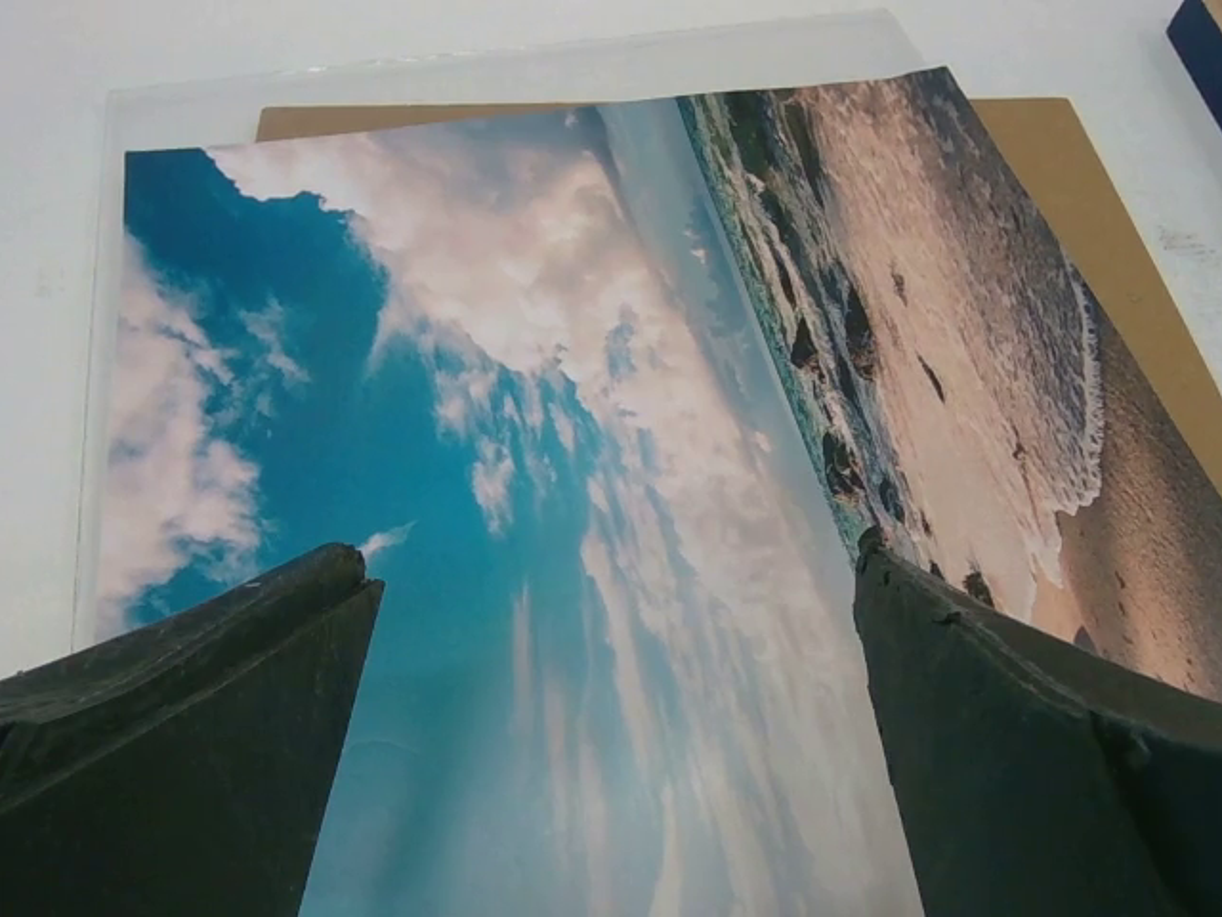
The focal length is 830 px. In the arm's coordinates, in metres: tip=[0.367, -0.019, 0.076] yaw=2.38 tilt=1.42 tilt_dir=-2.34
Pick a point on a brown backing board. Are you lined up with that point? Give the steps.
Brown backing board: at (1035, 128)
Where the gripper would land if it went straight down: (600, 667)
Error right in the image ≈ 0.158 m
Error up in the image ≈ 0.210 m
Image right, in the arm's axes = (cos(yaw), sin(yaw)) = (cos(2.38), sin(2.38)) = (-0.724, 0.690)
Image up, in the arm's axes = (-sin(yaw), cos(yaw)) = (-0.690, -0.724)
Move = error right × image right + error up × image up = 0.158 × (-0.724, 0.690) + 0.210 × (-0.690, -0.724) = (-0.259, -0.043) m
New position = tip + move = (0.367, -0.019) + (-0.259, -0.043) = (0.108, -0.062) m
Distance to move = √((-0.259)² + (-0.043)²) = 0.263 m
Lined up (within 0.02 m)? 0.263 ≥ 0.02, so no
